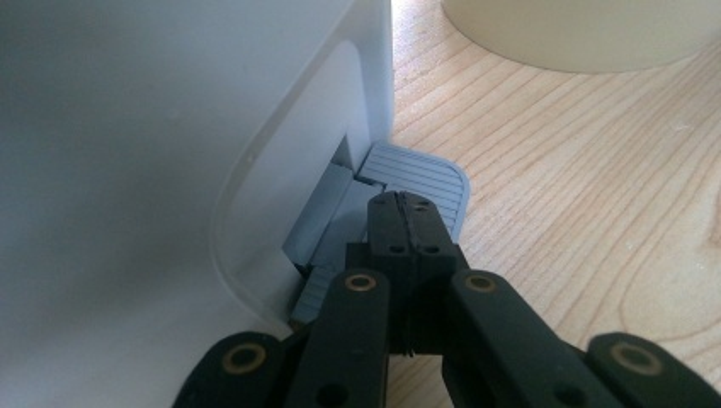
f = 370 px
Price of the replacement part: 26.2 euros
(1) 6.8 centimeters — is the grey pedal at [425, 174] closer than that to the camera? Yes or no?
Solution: no
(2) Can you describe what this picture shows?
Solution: A black gripper reaches towards a grey ridged pedal-like part at the base of a pale plastic object, on a light wood-grain surface with a cream rounded object at the top.
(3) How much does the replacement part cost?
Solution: 26.2 euros
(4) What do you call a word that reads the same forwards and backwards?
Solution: It is called a palindrome.
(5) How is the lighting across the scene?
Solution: The wooden surface is brightly lit, while the pale plastic on the left is in shadow.
